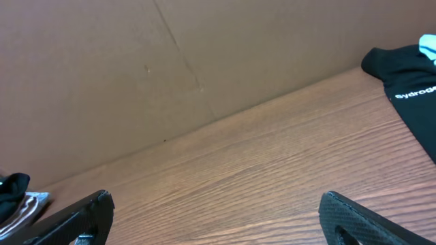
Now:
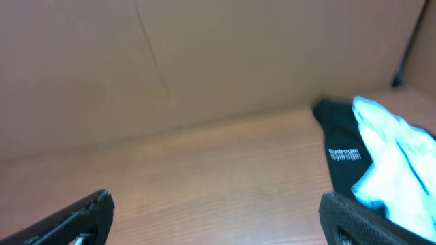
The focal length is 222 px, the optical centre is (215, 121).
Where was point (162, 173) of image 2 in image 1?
[196, 159]
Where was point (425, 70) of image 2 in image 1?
out of view
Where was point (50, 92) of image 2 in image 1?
[91, 97]
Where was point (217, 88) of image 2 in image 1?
[245, 64]
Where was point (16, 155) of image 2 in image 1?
[73, 168]
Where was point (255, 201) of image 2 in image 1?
[302, 165]
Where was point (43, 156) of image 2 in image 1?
[93, 166]
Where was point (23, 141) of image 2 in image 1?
[76, 152]
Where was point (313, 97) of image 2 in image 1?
[362, 55]
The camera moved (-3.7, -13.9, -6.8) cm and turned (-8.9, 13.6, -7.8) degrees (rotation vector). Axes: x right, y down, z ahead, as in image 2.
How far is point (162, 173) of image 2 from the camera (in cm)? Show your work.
In image 1: (196, 159)
Lens distortion: small
Corrected for the turn = (196, 159) rotated by (8.9, -13.6, 7.8) degrees = (139, 118)
Shift in y = 118 - 173 = -55 px
Pixels from centre = 118 - 121 = -3 px
Depth = (focal length * move down - pixels from centre * move ahead) / shift = (222 * (-13.9) - (-3) * (-6.8)) / (-55) = (-3085.8 - 20.4) / (-55) = -3106.2 / (-55) = 56.5 cm
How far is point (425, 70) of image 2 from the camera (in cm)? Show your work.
In image 1: out of view, so can't triangulate
Depth ≈ 58.0 cm
